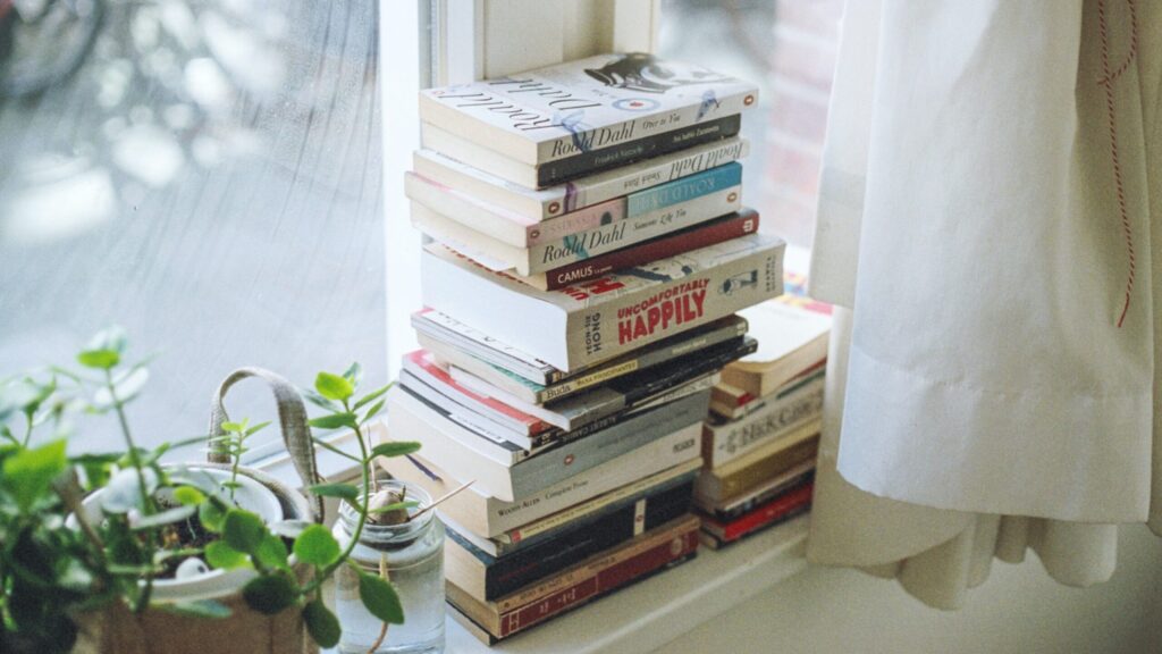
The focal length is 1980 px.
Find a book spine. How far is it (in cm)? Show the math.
Location: (665, 305)
Endpoints: (565, 335), (781, 268)
Span in the image = √((781 - 565)² + (335 - 268)²) = 226 px
Physical span ≈ 15.0 cm
Depth = focal length · physical span / span in the image = 1980 · 15.0 / 226 = 131.4 cm
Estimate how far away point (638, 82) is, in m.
1.34
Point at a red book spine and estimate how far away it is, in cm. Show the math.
Location: (655, 249)
Endpoints: (545, 279), (757, 219)
Span in the image = √((757 - 545)² + (279 - 219)²) = 220 px
Physical span ≈ 14.7 cm
Depth = focal length · physical span / span in the image = 1980 · 14.7 / 220 = 132.3 cm
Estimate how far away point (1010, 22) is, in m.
1.22
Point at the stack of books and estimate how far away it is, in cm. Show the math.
Location: (575, 325)
Endpoints: (524, 627), (617, 55)
Span in the image = √((617 - 524)² + (627 - 55)²) = 580 px
Physical span ≈ 38.6 cm
Depth = focal length · physical span / span in the image = 1980 · 38.6 / 580 = 131.8 cm
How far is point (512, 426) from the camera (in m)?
1.30
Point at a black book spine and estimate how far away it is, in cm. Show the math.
Location: (580, 543)
Endpoints: (485, 585), (691, 494)
Span in the image = √((691 - 485)² + (585 - 494)²) = 225 px
Physical span ≈ 15.5 cm
Depth = focal length · physical span / span in the image = 1980 · 15.5 / 225 = 136.4 cm
